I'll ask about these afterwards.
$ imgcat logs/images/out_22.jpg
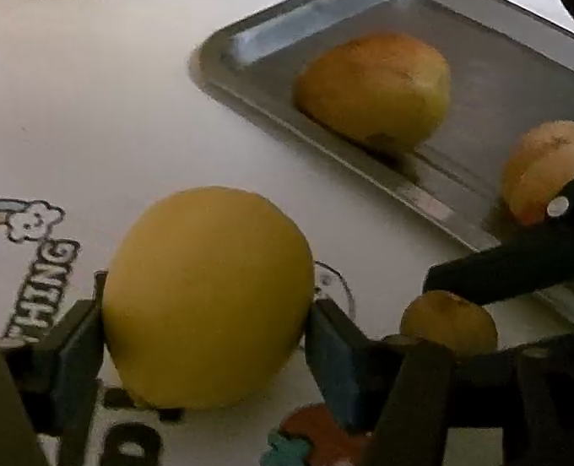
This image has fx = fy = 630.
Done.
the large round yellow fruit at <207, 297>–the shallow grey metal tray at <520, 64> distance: 27.6 cm
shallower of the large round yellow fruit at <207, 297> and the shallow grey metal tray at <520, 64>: the large round yellow fruit
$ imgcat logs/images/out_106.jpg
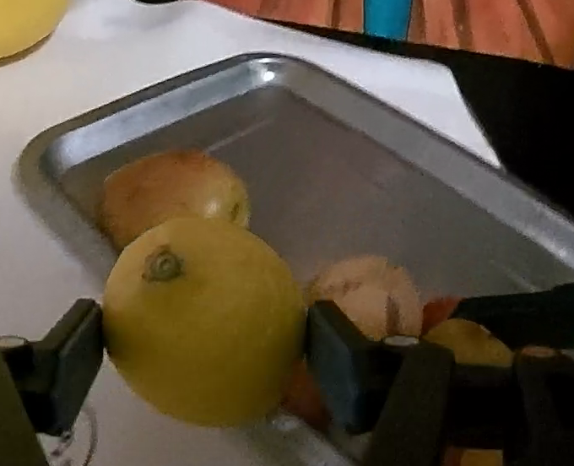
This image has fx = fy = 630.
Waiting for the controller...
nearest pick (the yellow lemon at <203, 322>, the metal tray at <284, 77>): the yellow lemon
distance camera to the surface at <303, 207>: 31.2 cm
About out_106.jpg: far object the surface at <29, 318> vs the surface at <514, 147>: the surface at <514, 147>
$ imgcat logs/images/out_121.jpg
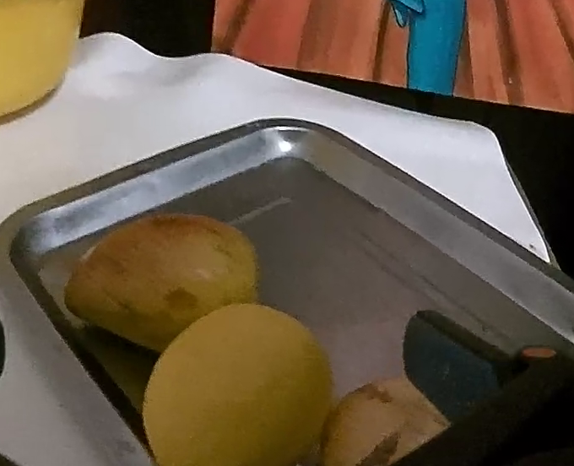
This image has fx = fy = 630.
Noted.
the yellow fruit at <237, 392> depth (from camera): 17.4 cm
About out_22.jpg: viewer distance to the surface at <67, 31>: 33.5 cm
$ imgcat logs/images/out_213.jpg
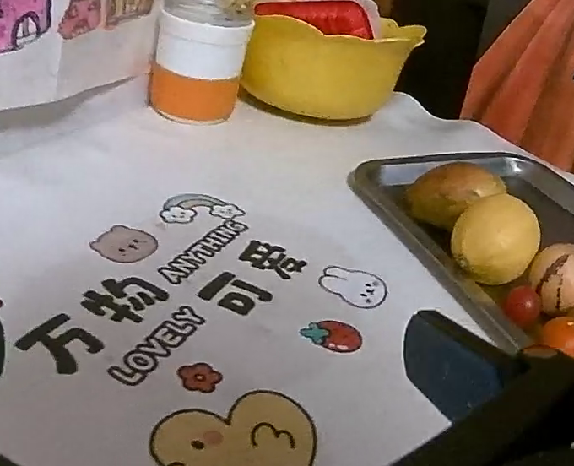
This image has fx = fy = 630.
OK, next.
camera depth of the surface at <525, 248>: 36.9 cm
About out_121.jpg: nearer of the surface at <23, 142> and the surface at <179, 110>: the surface at <23, 142>
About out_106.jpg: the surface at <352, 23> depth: 77.9 cm
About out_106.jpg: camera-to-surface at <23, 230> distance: 26.6 cm
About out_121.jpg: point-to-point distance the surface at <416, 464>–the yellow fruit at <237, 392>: 10.9 cm
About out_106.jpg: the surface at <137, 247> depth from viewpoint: 15.4 cm
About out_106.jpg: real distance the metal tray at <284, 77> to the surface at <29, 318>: 23.3 cm
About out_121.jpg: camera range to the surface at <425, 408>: 18.1 cm
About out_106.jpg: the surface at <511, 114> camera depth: 89.4 cm
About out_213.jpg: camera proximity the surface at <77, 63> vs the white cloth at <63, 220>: the white cloth at <63, 220>
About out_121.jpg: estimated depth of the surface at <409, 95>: 76.0 cm
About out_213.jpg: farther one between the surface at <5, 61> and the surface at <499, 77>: the surface at <499, 77>
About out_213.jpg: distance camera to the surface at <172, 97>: 51.9 cm
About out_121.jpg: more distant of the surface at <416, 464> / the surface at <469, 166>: the surface at <469, 166>
